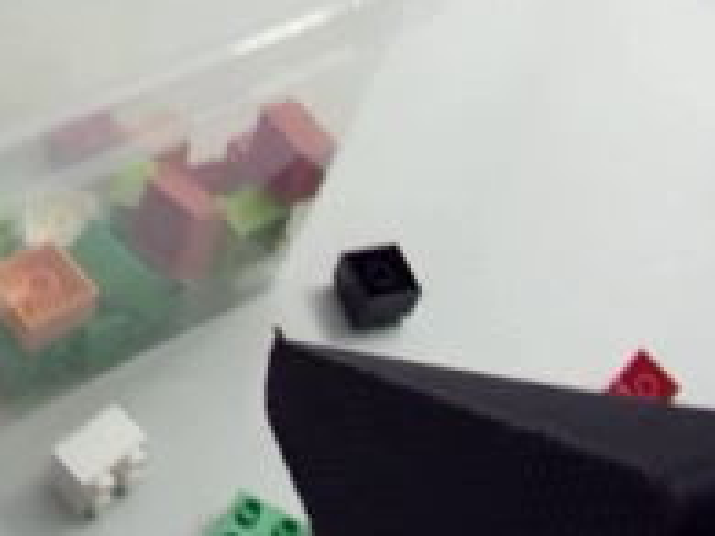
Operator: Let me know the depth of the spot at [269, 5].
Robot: 359 mm from the camera.
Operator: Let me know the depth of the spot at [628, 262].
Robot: Roughly 483 mm from the viewpoint.
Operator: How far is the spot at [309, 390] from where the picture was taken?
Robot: The spot at [309, 390] sits about 104 mm away.
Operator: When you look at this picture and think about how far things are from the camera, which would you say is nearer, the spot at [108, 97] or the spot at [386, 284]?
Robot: Closer: the spot at [108, 97]
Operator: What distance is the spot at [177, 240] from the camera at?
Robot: Somewhere near 293 mm.
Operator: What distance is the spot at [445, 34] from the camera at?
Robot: Around 594 mm.
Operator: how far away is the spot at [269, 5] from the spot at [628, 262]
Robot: 264 mm
